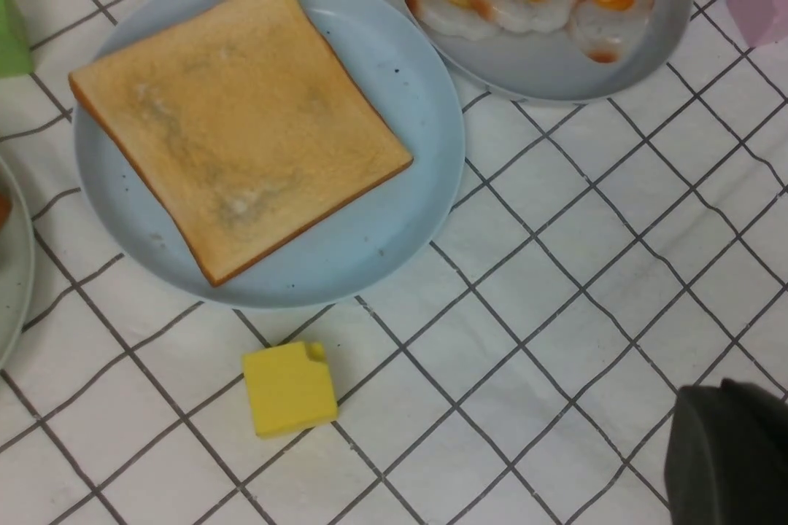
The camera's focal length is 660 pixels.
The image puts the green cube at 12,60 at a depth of 0.319 metres.
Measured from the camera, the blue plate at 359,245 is 0.341 metres away.
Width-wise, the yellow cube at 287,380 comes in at 0.035 metres.
